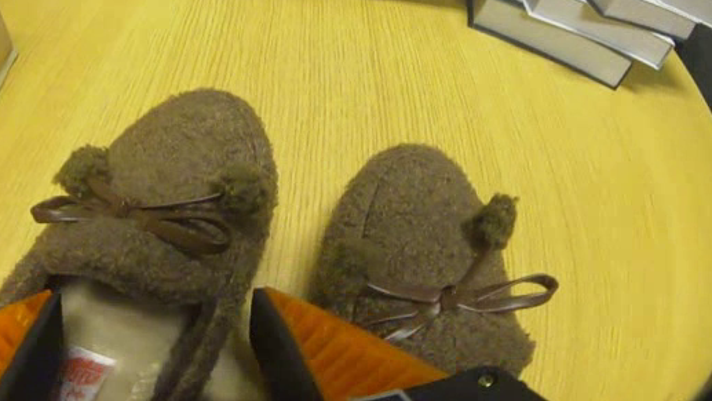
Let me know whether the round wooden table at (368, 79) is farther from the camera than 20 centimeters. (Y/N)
Y
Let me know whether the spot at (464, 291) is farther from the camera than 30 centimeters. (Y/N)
N
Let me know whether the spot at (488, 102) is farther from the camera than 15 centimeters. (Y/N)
Y
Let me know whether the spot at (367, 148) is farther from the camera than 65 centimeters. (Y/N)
N
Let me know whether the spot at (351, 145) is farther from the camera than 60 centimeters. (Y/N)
N
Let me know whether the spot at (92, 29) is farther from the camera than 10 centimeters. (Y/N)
Y
